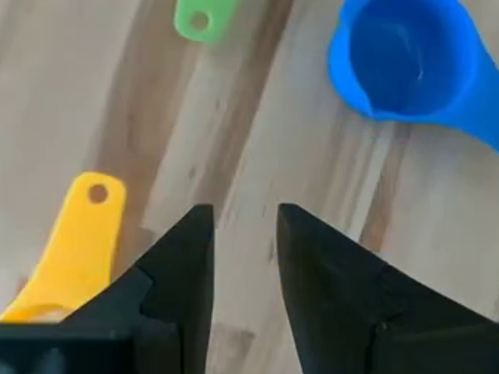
Prompt: In the wrist camera image, does the yellow cup located at (75, 245) need to be moved right or left to be at the blue cup located at (413, 57)? Format: JSON
Response: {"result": "right"}

Prompt: To get to the yellow cup located at (75, 245), does the blue cup located at (413, 57) need to travel up or down in the frame? Format: JSON
Response: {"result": "down"}

